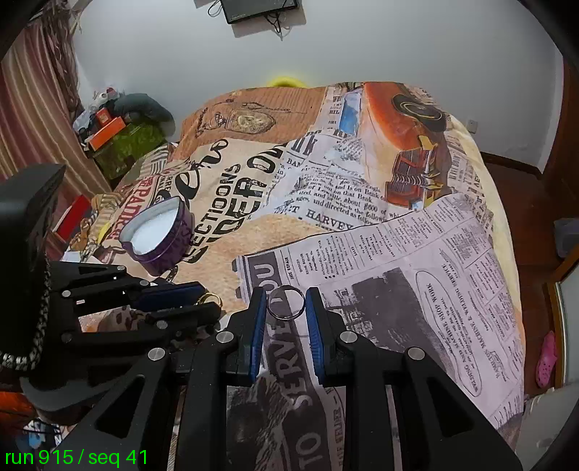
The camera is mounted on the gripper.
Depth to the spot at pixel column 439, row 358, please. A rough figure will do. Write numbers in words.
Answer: Twelve centimetres
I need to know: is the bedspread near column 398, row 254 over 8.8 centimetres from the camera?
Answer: Yes
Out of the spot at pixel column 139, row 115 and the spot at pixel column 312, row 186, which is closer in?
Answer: The spot at pixel column 312, row 186
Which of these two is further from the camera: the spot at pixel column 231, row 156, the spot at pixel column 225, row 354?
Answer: The spot at pixel column 231, row 156
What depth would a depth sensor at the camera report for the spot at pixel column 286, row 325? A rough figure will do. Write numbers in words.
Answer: Fifteen centimetres
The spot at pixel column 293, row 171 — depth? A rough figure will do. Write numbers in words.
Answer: Thirty-one centimetres
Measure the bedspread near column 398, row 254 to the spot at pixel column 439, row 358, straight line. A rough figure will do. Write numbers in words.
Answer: Eleven centimetres
